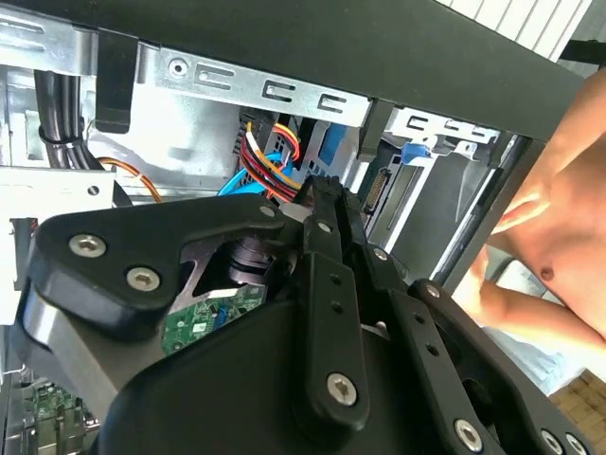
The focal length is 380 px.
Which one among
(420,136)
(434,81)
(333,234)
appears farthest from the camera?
(420,136)

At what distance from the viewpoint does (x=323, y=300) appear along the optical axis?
83 millimetres

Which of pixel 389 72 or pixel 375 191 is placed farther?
pixel 375 191

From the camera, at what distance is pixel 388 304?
99mm

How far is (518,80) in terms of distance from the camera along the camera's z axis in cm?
17.0

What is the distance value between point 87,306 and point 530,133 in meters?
0.22

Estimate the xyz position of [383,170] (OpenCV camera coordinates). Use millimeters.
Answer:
(43, -29, 194)

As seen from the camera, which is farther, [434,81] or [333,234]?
[434,81]

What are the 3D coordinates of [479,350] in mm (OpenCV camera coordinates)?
(47, 33, 98)

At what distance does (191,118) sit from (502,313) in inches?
27.14

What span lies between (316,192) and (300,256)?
0.05 meters

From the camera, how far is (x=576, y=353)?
2.282 feet

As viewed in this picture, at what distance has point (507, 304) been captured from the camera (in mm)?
729

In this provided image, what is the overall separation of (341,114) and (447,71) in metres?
0.05

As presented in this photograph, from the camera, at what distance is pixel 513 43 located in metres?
0.16

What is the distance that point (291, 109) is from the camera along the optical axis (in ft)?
0.42

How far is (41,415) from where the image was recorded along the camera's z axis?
34.9 centimetres

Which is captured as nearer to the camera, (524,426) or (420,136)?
(524,426)

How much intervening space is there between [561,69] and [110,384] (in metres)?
0.22

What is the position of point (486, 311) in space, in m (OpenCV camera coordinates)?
(0.343, 0.158, 0.691)

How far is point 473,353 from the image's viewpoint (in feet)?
0.32

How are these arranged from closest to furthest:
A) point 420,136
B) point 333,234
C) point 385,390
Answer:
point 385,390 → point 333,234 → point 420,136

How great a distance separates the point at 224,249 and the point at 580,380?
3.19m
